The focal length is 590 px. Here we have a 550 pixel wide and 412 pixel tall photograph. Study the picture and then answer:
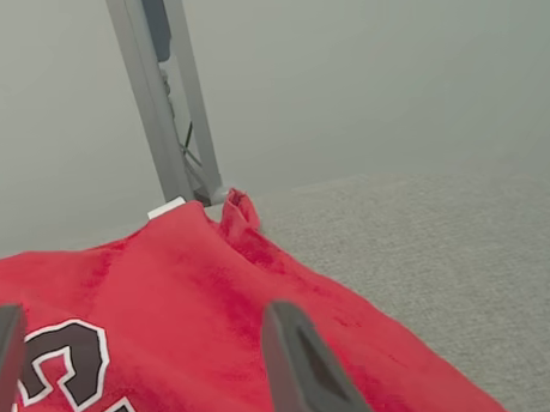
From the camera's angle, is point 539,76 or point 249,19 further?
point 539,76

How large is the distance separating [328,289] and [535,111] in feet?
1.729

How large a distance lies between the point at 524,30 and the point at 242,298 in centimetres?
53.4

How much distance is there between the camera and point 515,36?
68.2cm

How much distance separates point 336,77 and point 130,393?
0.518 m

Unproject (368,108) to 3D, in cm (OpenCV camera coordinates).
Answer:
(9.5, -10.4, 69.6)

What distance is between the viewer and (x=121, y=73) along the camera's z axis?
0.626 metres

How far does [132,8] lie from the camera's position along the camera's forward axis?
0.607 metres

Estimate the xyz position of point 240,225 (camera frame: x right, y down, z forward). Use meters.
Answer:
(-0.019, 0.010, 0.320)

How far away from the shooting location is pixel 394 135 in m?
0.715

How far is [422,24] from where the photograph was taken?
0.663m

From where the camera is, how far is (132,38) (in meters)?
0.618

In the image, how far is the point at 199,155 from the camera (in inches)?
27.22

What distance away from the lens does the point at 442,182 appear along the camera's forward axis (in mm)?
375

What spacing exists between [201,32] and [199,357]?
1.529 ft

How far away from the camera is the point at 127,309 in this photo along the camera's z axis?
0.269 meters

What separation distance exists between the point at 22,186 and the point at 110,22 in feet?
0.693

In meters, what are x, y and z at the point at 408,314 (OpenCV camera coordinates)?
(0.053, 0.045, 0.259)

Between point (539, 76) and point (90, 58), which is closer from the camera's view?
point (90, 58)

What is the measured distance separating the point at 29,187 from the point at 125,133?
13.1 cm
